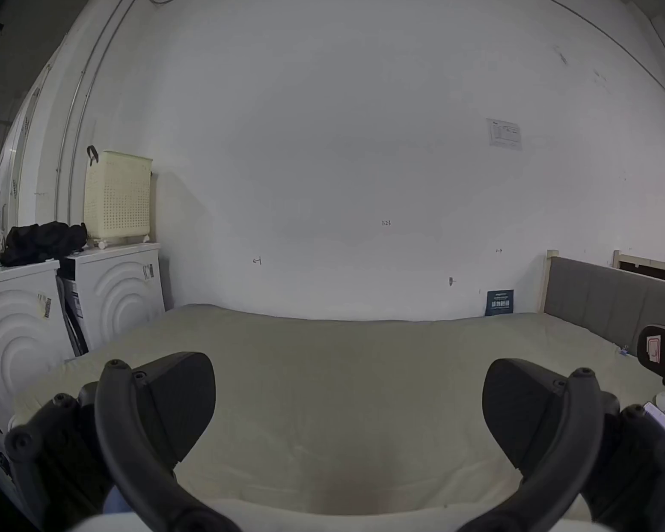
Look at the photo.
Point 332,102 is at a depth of 101.9 cm.
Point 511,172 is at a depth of 98.1 cm.
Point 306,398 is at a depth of 58.2 cm.
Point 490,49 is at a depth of 83.1 cm.
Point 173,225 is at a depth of 124.7 cm.
